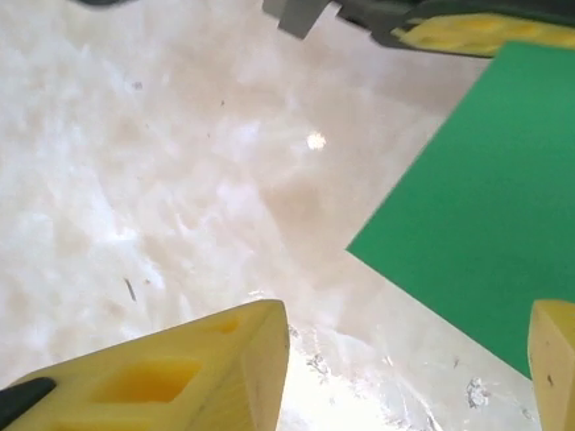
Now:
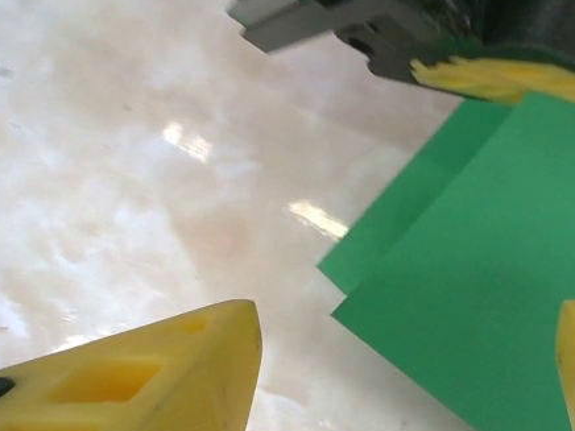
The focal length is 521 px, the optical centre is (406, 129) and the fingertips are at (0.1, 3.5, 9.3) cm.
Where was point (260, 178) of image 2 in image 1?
[326, 151]
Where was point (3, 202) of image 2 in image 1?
[143, 185]
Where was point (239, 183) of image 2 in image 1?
[309, 157]
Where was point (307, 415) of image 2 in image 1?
[372, 353]
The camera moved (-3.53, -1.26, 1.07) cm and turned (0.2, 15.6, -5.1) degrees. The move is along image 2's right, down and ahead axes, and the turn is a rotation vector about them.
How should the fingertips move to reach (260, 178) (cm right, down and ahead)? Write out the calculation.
Same point in image 1: (326, 151)
Lens distortion: small
With the camera's turn undone = (326, 151) rotated by (-0.2, -15.6, 5.1) degrees = (169, 140)
Disparity in x = 169 - 260 = -91 px
Pixels from centre = 169 - 406 = -237 px
Depth = (focal length · move right - pixels from centre · move ahead) / disparity = (521 · (-3.53) - (-237) · 1.07) / (-91) = (-1839.13 - (-253.59)) / (-91) = -1585.54 / (-91) = 17.4 cm
Right of the camera = (x - centre x) · depth / focal length = (260 - 406) · 17.4 / 521 = -4.9 cm
Down from the camera = (y - centre y) · depth / focal length = (178 - 129) · 17.4 / 521 = 1.6 cm
From the fingertips = (right, down, depth) - fingertips = (-4.9, 1.6, 17.4) - (0.1, 3.5, 9.3) = (-5.0, -1.9, 8.1) cm
Is that point where the fingertips would close? no
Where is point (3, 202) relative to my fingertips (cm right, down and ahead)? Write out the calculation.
Same point in image 1: (143, 185)
Lens distortion: small
With the camera's turn undone = (143, 185) rotated by (-0.2, -15.6, 5.1) degrees = (-75, 163)
Disparity in x = -75 - 3 = -78 px
Pixels from centre = -75 - 406 = -481 px
Depth = (focal length · move right - pixels from centre · move ahead) / disparity = (521 · (-3.53) - (-481) · 1.07) / (-78) = (-1839.13 - (-514.67)) / (-78) = -1324.46 / (-78) = 17.0 cm
Right of the camera ≈ -13.4 cm
Down from the camera ≈ 2.4 cm
From the fingertips = (right, down, depth) - fingertips = (-13.4, 2.4, 17.0) - (0.1, 3.5, 9.3) = (-13.5, -1.1, 7.7) cm
Is that point where the fingertips would close? no
